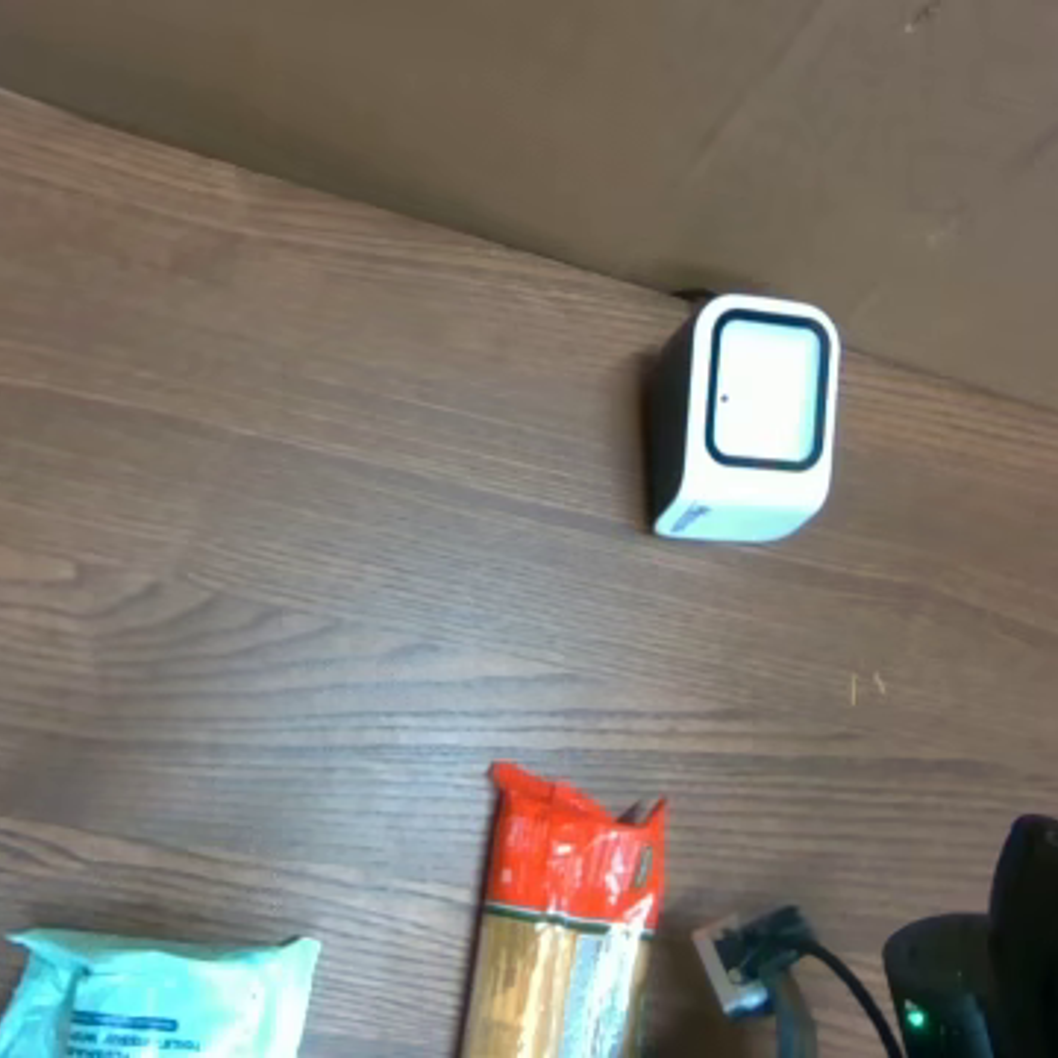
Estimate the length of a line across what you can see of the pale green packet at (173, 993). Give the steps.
Real size ≈ 12.5 cm
Edge pixels: (16, 993), (310, 993)
Size in the image = 310 − 16 = 294 px
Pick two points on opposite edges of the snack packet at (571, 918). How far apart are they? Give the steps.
Real size ≈ 8.7 cm
Edge pixels: (483, 909), (649, 927)
Size in the image = √((649 − 483)² + (927 − 909)²) = 167 px
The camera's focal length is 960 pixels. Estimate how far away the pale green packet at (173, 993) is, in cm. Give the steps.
Distance from the camera = focal length × real size / size in the image = 960 × 12.5 / 294 = 40.8 cm
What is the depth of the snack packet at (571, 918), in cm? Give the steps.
Distance from the camera = focal length × real size / size in the image = 960 × 8.7 / 167 = 50.0 cm
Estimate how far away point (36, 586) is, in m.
0.468
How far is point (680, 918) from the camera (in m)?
0.502
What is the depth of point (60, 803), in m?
0.442
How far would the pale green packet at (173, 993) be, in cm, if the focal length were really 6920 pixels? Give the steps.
Distance from the camera = focal length × real size / size in the image = 6920 × 12.5 / 294 = 294.2 cm
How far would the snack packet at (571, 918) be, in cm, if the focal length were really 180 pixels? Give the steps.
Distance from the camera = focal length × real size / size in the image = 180 × 8.7 / 167 = 9.4 cm
